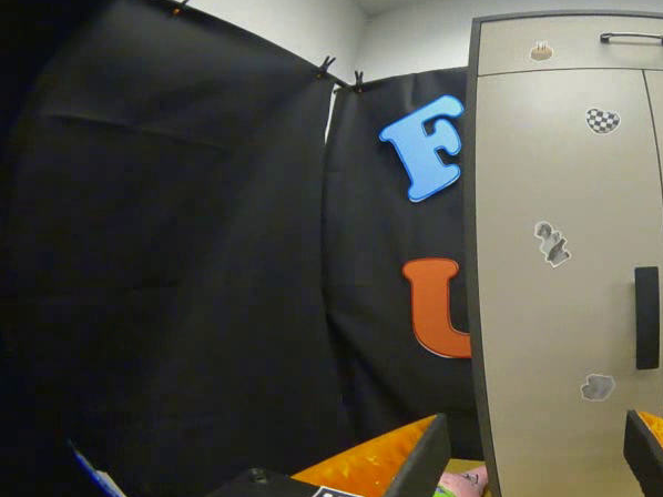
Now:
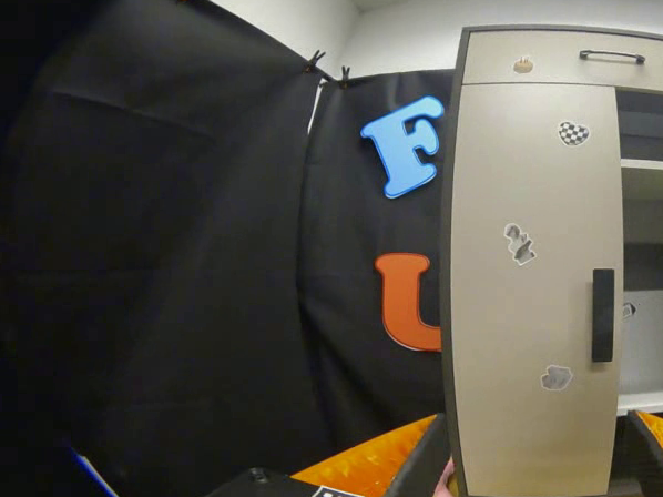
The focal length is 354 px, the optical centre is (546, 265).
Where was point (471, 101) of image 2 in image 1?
[489, 92]
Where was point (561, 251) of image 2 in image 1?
[598, 249]
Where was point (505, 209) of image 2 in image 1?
[533, 205]
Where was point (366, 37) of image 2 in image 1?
[377, 41]
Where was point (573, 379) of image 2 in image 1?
[616, 389]
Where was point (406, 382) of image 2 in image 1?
[438, 391]
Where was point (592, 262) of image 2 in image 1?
[633, 260]
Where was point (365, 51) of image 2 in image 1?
[377, 55]
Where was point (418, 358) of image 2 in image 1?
[450, 366]
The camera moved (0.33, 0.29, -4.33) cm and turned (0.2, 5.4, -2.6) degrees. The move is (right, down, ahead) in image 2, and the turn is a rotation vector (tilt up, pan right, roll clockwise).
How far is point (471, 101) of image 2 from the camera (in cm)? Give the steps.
Same point in image 1: (489, 92)
Lens distortion: too large to triangulate
Depth by eye ≈ 48.0 cm
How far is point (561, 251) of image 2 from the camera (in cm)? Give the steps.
Same point in image 1: (598, 249)
Lens distortion: small
Without the rotation = (598, 249) rotated by (-0.2, -5.4, 2.6) degrees = (565, 252)
Parallax in x = 565 − 561 = 4 px, too small to triangulate
Depth by eye ≈ 48.8 cm
